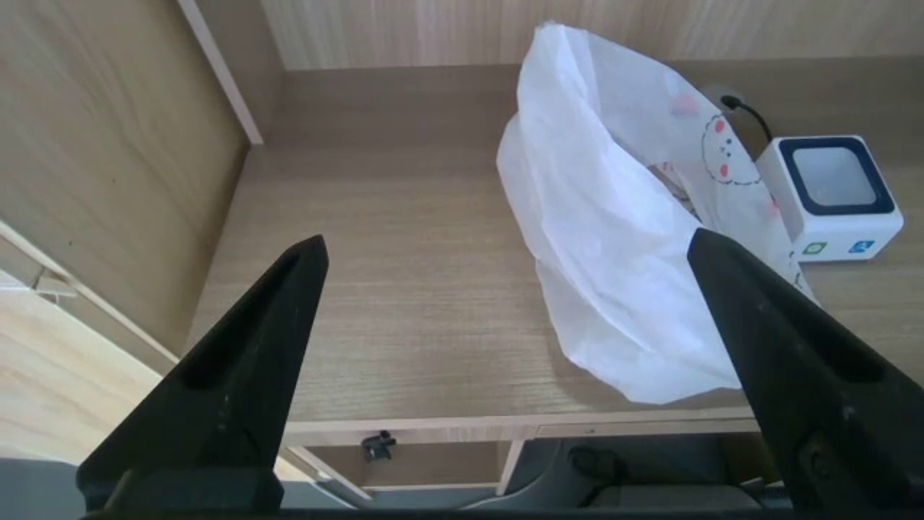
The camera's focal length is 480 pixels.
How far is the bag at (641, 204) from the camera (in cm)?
38.6
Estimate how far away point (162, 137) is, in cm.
42.6
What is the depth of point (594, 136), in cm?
35.5
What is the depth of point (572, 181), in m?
0.377
